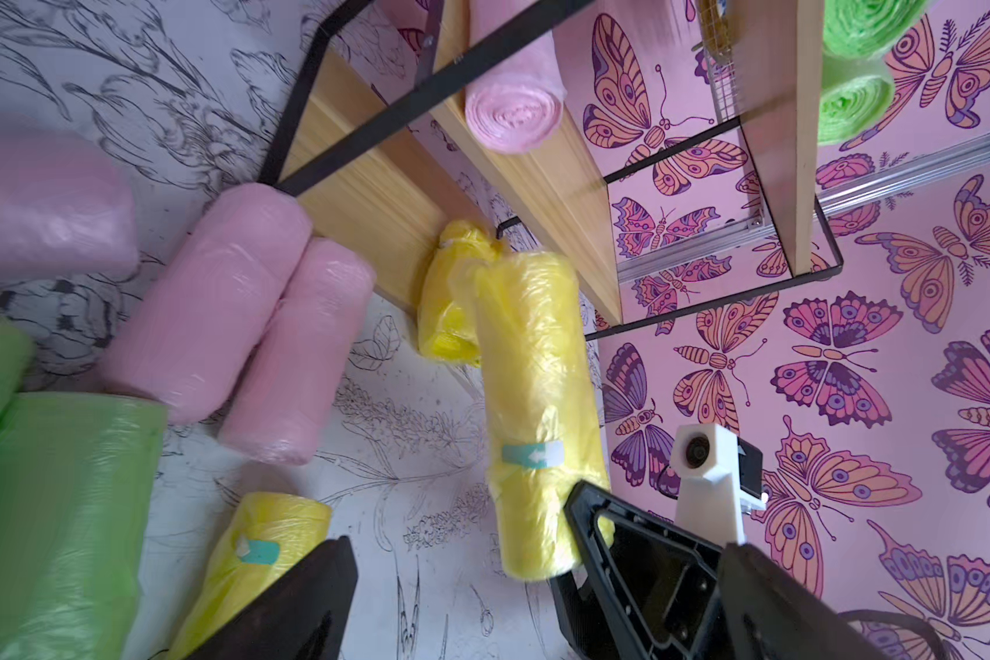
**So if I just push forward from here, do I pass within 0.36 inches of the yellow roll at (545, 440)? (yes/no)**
No

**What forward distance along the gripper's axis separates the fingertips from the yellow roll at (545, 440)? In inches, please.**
2.7

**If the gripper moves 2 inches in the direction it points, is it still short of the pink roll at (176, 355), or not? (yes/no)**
Yes

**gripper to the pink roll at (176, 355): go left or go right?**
left

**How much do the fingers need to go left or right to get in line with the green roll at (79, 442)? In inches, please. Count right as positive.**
-7.1

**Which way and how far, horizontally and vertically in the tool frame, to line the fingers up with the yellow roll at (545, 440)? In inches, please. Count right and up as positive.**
[0.1, -0.9]

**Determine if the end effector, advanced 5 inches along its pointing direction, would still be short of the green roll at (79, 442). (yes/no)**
No

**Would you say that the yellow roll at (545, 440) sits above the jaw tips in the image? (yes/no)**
Yes

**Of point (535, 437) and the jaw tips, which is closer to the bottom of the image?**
The jaw tips

